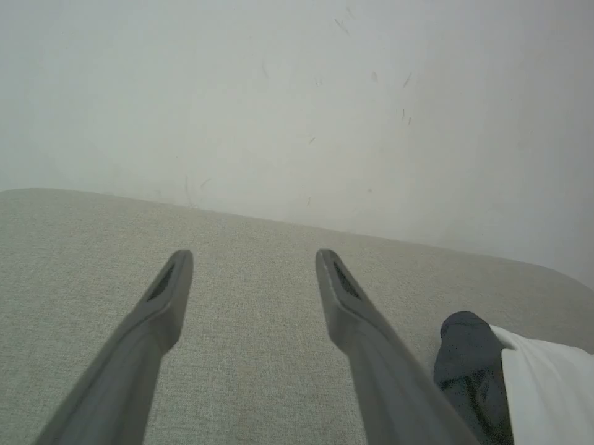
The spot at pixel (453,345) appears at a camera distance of 290 mm.
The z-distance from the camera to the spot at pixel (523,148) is 674 mm.
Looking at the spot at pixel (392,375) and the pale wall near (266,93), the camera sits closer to the spot at pixel (392,375).
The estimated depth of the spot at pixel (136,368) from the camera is 61 mm.
